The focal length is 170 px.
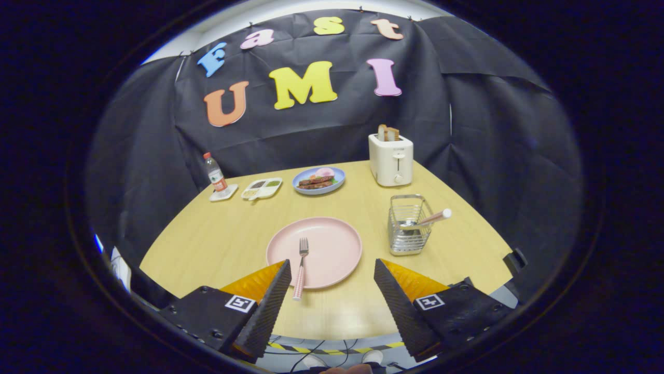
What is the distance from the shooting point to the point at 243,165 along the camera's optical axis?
87.8 centimetres

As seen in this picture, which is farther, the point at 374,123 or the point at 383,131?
the point at 374,123

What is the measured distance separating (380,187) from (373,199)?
0.286ft

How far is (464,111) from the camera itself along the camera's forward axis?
2.081ft

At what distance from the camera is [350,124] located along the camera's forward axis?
0.826 meters

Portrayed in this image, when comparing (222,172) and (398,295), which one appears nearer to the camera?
(398,295)

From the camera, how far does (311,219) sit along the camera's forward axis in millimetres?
397

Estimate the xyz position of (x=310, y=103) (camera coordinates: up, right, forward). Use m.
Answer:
(0.530, -0.138, 0.757)

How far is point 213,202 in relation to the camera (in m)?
0.575

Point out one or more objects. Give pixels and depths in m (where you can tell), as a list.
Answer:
- pink-handled spoon [433, 218]: 0.219 m
- pale wooden bench [218, 244]: 0.355 m
- round pink plate [332, 244]: 0.342 m
- square wire cutlery holder [409, 226]
- pink checked handle [300, 275]: 0.246 m

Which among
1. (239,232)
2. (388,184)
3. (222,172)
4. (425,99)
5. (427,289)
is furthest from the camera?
(222,172)

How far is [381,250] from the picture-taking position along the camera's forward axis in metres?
0.321

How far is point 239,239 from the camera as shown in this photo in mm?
376

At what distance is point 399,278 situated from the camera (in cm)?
10.0

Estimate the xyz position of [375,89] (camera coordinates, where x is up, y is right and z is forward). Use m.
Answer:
(0.633, 0.213, 0.730)

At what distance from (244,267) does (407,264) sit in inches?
13.46

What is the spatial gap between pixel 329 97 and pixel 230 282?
953 mm

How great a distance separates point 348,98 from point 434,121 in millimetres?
536
